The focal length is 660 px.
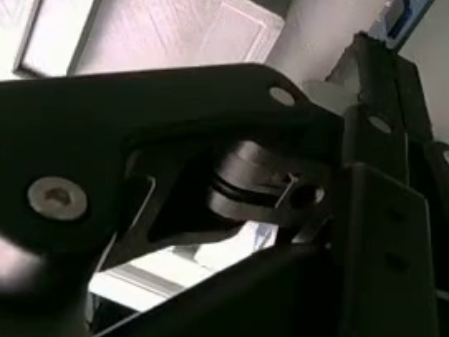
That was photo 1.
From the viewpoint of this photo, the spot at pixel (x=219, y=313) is 3 inches away.
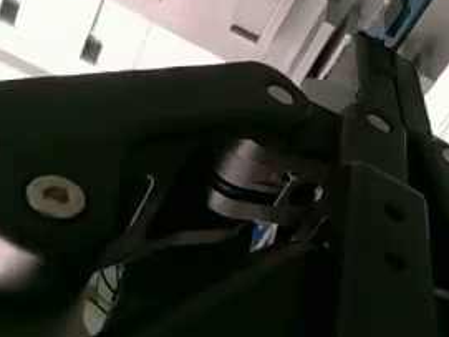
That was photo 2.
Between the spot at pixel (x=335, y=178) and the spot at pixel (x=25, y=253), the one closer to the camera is the spot at pixel (x=25, y=253).
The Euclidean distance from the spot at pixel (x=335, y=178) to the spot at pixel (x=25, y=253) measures 2 inches.
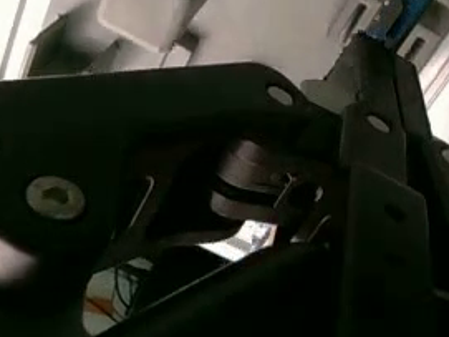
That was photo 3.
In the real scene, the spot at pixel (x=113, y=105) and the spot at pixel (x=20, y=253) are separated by 1 inch, point to point.
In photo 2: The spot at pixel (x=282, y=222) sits 5 inches from the camera.
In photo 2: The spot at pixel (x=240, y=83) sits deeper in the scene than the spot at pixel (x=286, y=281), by 1 inch.
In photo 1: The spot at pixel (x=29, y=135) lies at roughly 3 inches from the camera.
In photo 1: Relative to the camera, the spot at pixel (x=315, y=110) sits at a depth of 5 inches.
